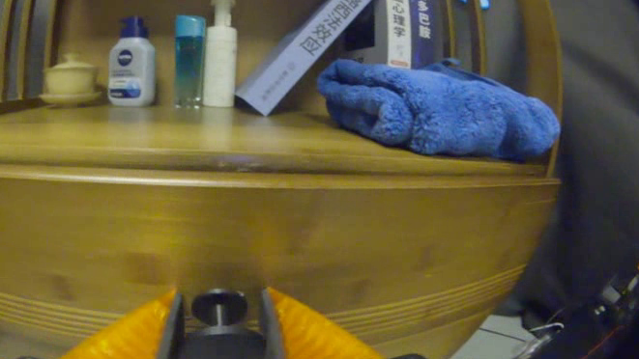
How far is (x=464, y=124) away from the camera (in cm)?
18.5

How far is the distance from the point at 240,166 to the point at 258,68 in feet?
1.074

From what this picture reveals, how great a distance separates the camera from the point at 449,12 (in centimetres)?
31.3

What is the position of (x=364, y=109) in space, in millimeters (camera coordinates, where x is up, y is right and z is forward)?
(57, 35, 226)

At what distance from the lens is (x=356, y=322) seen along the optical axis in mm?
172

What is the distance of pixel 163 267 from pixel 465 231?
17.4 centimetres

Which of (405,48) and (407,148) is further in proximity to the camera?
(405,48)

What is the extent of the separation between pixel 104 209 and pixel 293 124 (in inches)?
7.42

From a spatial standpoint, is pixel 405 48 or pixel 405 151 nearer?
pixel 405 151

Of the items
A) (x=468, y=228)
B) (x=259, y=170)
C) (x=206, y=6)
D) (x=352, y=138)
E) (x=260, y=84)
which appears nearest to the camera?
(x=259, y=170)

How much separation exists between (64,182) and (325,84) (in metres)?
0.256

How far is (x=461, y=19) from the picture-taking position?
30.4 centimetres

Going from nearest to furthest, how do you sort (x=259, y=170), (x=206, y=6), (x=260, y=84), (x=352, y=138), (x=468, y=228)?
1. (x=259, y=170)
2. (x=468, y=228)
3. (x=352, y=138)
4. (x=260, y=84)
5. (x=206, y=6)

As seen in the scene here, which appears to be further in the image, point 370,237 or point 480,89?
point 480,89

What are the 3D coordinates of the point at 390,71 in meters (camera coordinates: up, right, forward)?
(0.082, 0.053, 0.204)

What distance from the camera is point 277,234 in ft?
0.444

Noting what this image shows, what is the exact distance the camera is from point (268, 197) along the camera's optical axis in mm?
128

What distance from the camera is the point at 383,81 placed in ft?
0.674

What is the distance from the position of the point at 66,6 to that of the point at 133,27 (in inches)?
7.11

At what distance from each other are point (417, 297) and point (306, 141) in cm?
13.3

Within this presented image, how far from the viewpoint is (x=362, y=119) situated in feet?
0.809

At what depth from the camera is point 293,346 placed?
94 mm

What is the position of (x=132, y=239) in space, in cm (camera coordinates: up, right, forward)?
(-3.0, -7.6, 11.3)
